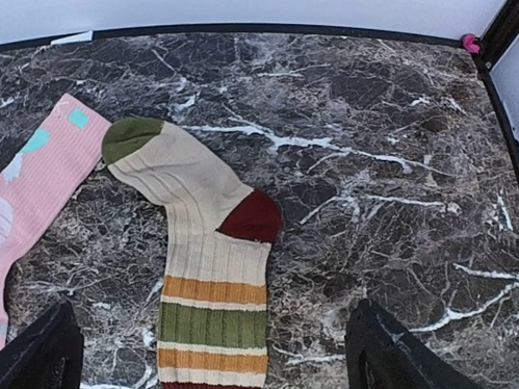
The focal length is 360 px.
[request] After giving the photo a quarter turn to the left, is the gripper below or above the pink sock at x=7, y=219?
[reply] Above.
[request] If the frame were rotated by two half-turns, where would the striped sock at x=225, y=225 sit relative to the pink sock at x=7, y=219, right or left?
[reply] Right.
